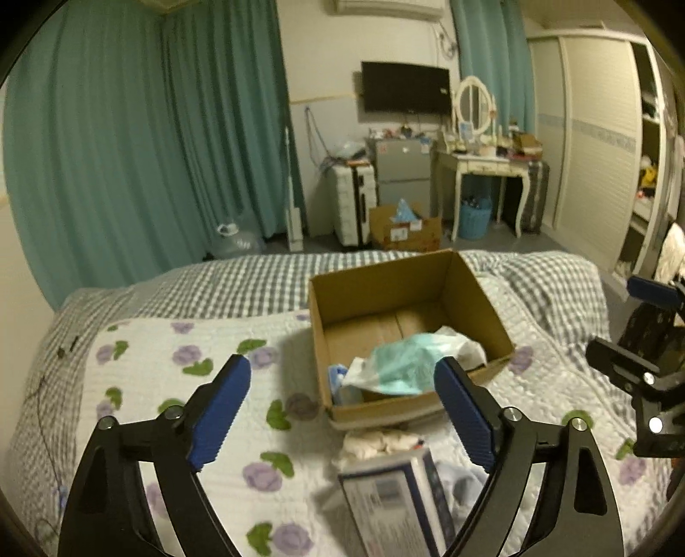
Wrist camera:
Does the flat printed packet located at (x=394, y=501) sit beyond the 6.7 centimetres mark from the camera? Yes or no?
Yes.
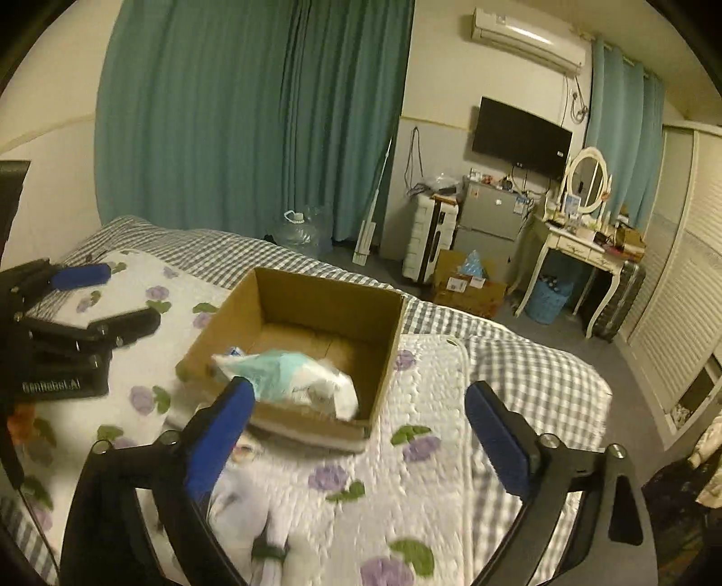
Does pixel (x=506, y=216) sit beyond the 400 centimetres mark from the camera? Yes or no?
No.
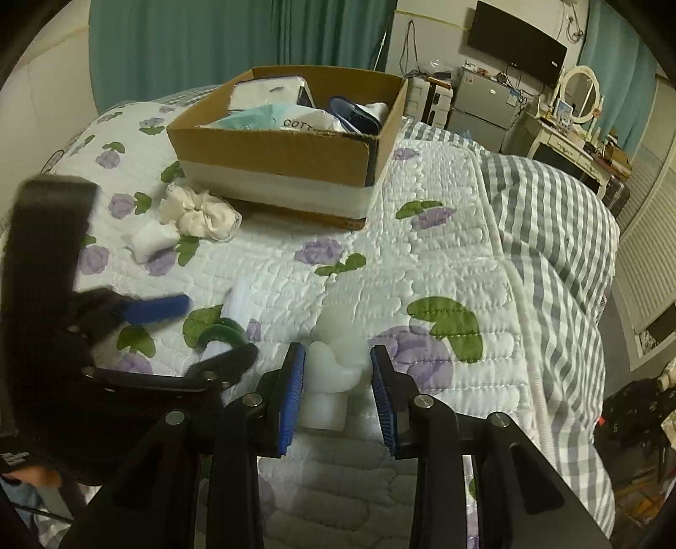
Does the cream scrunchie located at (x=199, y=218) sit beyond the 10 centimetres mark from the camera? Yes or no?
Yes.
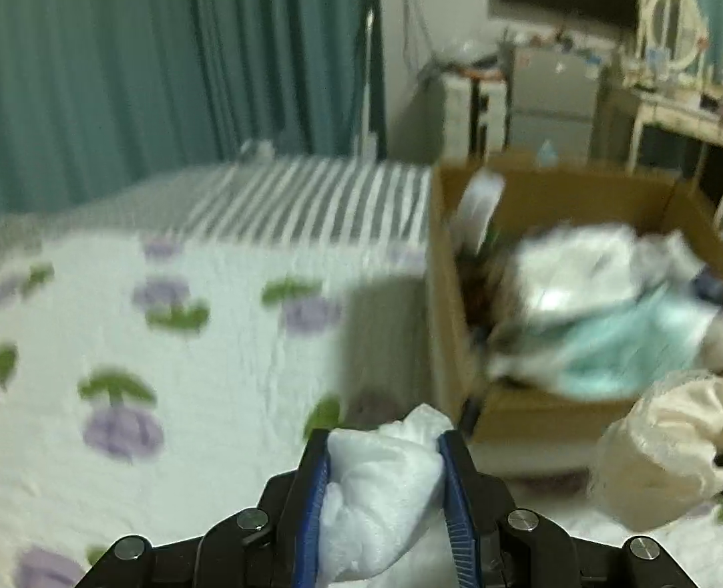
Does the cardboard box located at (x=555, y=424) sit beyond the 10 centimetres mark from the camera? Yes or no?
Yes.
